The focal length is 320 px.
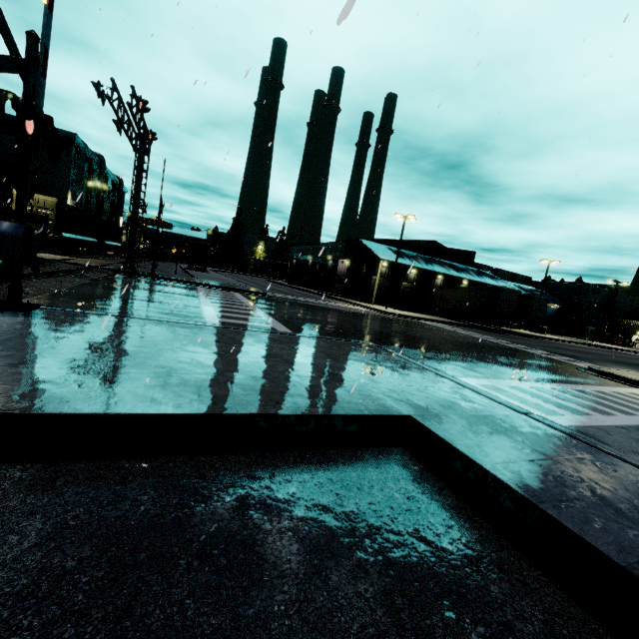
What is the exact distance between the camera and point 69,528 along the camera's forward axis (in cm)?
235

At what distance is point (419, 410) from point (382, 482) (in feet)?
4.98

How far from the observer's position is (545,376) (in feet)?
37.9

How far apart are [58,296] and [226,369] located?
27.3 feet

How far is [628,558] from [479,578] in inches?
43.7

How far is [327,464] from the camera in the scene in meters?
3.80

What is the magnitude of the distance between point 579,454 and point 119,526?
5352 millimetres

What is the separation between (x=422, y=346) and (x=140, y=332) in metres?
10.6

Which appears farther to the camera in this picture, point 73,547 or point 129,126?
point 129,126

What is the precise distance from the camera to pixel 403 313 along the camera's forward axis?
108 feet

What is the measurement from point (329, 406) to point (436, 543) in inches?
75.8

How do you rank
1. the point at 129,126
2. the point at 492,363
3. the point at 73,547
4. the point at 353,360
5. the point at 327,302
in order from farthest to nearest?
the point at 327,302 → the point at 129,126 → the point at 492,363 → the point at 353,360 → the point at 73,547

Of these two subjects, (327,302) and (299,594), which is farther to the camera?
(327,302)

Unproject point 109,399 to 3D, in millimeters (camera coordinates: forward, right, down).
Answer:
(3420, -2250, 860)

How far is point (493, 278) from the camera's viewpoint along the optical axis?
48.0m

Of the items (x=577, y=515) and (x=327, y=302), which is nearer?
(x=577, y=515)

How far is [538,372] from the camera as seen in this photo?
12.2 metres

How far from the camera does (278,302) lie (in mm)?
21859

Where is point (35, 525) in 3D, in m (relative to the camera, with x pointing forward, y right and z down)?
(2.33, -2.07, 1.50)

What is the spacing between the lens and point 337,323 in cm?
1583

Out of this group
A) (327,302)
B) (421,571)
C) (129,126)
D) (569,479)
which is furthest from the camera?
(327,302)

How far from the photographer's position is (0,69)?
208 inches

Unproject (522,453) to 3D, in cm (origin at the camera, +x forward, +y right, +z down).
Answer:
(398, 253, 167)
